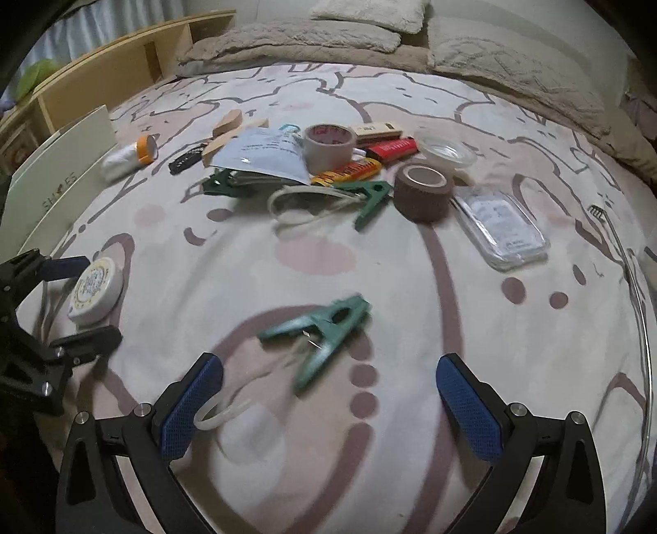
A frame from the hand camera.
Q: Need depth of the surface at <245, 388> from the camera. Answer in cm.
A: Somewhere near 10.1 centimeters.
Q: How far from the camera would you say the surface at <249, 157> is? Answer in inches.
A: That's 5.9 inches.
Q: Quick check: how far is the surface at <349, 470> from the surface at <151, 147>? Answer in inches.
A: ~15.4 inches
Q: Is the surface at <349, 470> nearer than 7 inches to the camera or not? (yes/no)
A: Yes.
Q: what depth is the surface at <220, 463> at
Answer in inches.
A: Roughly 3.2 inches from the viewpoint.
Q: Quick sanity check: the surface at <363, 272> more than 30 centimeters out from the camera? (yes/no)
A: No.
